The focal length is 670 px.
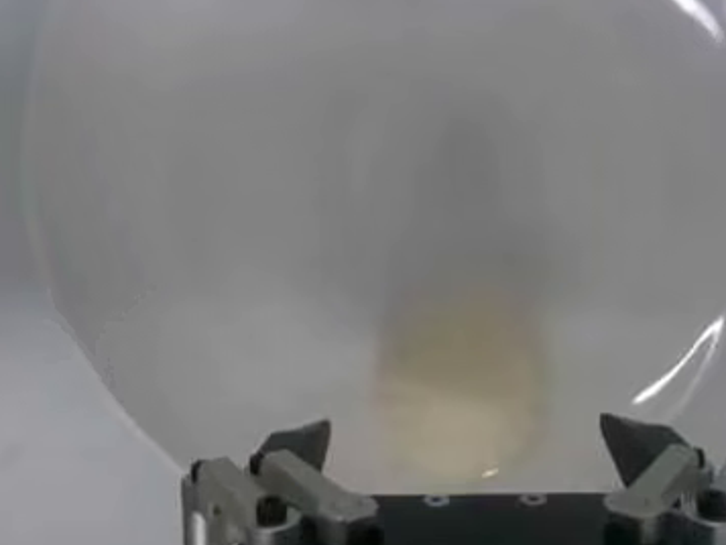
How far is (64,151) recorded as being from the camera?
265mm

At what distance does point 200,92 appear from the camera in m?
0.28

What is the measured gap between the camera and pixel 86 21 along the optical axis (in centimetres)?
26.1

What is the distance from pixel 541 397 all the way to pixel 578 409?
0.82 inches

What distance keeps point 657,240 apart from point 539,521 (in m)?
0.21

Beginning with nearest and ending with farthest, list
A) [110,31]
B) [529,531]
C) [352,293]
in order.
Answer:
1. [529,531]
2. [110,31]
3. [352,293]

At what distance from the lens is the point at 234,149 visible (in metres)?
0.28

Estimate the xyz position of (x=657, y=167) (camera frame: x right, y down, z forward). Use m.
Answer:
(0.142, -0.051, 0.310)

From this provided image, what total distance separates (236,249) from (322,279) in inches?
1.48

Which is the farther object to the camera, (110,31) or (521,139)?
(521,139)

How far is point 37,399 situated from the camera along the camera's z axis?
0.927 feet

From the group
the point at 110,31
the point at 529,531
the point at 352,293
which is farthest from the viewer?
the point at 352,293

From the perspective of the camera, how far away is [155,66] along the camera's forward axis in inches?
10.62

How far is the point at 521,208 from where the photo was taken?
303 millimetres

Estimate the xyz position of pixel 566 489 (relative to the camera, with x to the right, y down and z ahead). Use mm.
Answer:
(99, 105, 314)

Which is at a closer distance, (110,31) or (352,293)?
(110,31)

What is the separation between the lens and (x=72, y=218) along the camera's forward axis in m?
0.27

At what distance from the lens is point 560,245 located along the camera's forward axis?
0.31m

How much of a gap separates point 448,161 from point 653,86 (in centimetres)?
10.7

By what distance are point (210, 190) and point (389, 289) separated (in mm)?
85

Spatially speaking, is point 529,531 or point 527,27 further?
point 527,27

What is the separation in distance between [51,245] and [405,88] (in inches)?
6.09

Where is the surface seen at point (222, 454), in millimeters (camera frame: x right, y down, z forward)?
(-58, 77, 291)
